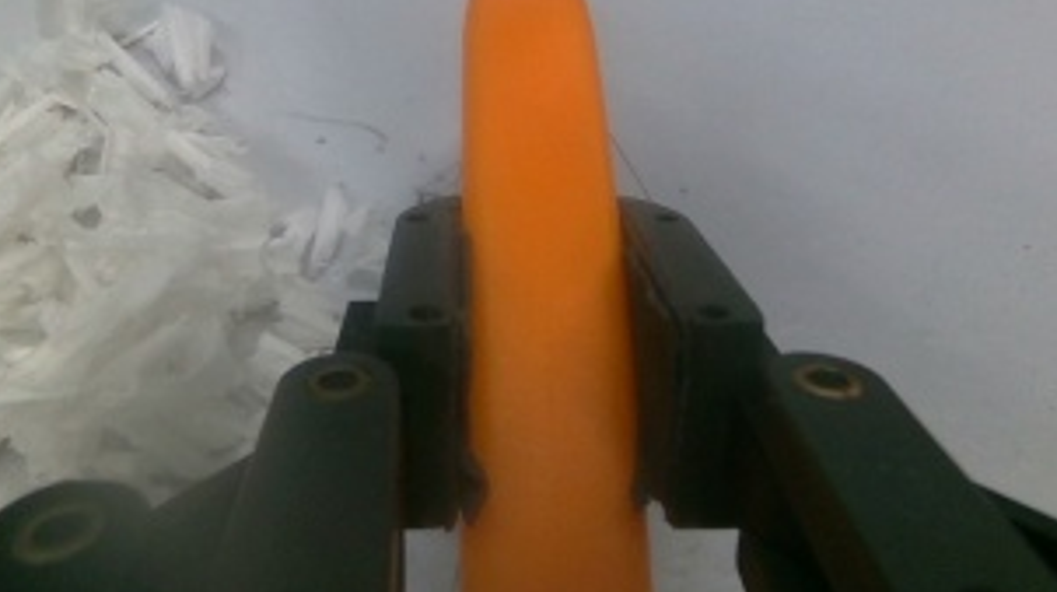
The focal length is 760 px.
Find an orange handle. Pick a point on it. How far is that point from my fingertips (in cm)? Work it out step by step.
Where the fingertips would meet: pixel (528, 260), depth ~ 11.2 cm
Orange handle: pixel (554, 537), depth ~ 7.6 cm
Forward = object depth - fingertip depth = 7.6 - 11.2 = -3.6 cm
Right of the fingertips ~ 0.0 cm
Down from the fingertips ~ 2.5 cm
Straight-line distance = sqrt(forward**2 + right**2 + down**2) = sqrt((-3.6)**2 + 0.0**2 + 2.5**2) = 4.4 cm
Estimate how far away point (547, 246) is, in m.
0.091
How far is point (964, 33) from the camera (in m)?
0.209
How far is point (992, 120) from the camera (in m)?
0.196
